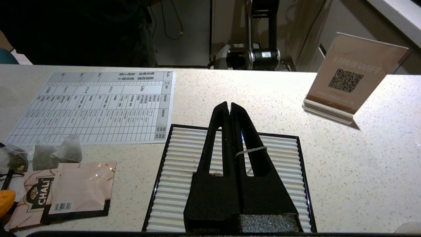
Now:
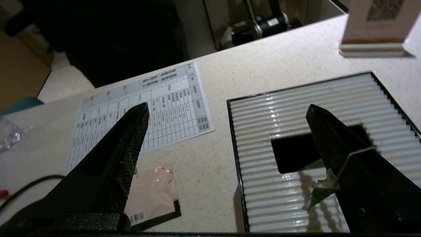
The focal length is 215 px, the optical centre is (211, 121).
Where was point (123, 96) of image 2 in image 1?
[95, 82]
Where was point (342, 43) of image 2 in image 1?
[306, 98]
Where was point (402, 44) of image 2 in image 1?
[352, 115]
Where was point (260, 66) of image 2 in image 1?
[231, 95]
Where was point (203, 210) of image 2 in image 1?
[130, 216]
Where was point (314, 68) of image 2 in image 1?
[277, 112]
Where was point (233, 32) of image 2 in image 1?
[229, 50]
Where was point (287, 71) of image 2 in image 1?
[253, 107]
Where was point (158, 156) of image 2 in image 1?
[107, 151]
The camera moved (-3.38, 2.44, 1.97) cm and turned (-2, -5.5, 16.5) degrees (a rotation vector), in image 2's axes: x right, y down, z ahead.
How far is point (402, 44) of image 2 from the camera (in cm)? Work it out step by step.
In image 1: (352, 115)
Lens distortion: small
With the camera's turn undone = (352, 115) rotated by (2, 5.5, -16.5) degrees = (375, 61)
Shift in x = 375 - 402 = -27 px
Pixels from centre = 375 - 211 = 164 px
Depth = (focal length × move right - pixels from centre × move ahead) / shift = (215 × (-3.38) - 164 × 1.97) / (-27) = (-726.7 - 323.08) / (-27) = -1049.78 / (-27) = 38.9 cm
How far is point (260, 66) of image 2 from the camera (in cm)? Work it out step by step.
In image 1: (231, 95)
Lens distortion: small
With the camera's turn undone = (231, 95) rotated by (2, 5.5, -16.5) degrees = (242, 79)
Shift in x = 242 - 260 = -18 px
Pixels from centre = 242 - 211 = 31 px
Depth = (focal length × move right - pixels from centre × move ahead) / shift = (215 × (-3.38) - 31 × 1.97) / (-18) = (-726.7 - 61.07) / (-18) = -787.77 / (-18) = 43.8 cm
